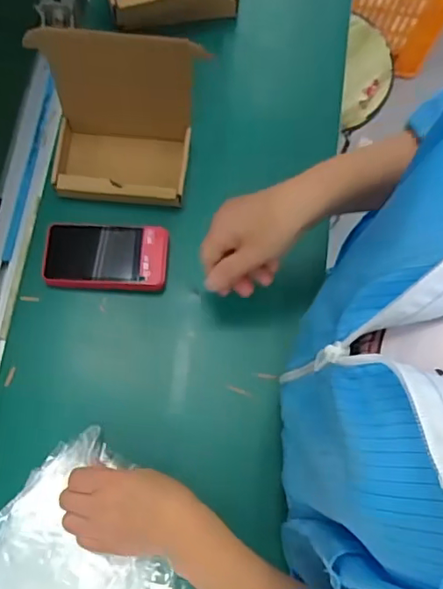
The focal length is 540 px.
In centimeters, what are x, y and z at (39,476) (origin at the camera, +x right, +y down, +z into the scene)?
(-16.4, 16.4, 46.6)

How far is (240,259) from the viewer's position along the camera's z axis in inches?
17.58

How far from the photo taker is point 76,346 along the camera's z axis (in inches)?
20.66

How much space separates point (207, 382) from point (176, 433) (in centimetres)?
5.9

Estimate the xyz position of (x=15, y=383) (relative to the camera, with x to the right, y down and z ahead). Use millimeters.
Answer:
(-199, 86, 504)

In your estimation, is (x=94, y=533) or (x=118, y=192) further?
(x=118, y=192)

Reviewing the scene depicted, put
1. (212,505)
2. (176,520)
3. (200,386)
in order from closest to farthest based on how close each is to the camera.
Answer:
(176,520) → (212,505) → (200,386)

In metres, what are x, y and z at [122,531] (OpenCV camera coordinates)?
(-0.078, 0.188, 0.410)

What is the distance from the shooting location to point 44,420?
1.613 ft

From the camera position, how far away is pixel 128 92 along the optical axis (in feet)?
1.787

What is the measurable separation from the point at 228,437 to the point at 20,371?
0.212 m

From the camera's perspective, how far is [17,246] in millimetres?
549

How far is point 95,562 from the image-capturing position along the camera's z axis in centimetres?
44.7

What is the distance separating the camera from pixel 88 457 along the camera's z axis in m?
0.474

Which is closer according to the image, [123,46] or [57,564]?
[57,564]

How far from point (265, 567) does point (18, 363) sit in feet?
0.969

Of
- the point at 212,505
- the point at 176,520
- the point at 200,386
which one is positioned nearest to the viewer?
the point at 176,520

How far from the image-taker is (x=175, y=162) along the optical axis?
1.981 feet

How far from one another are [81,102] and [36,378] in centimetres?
28.1

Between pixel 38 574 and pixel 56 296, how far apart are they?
0.257 m

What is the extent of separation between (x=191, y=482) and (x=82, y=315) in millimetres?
196

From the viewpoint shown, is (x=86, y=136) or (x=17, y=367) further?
(x=86, y=136)

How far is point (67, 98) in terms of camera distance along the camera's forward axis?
549 millimetres
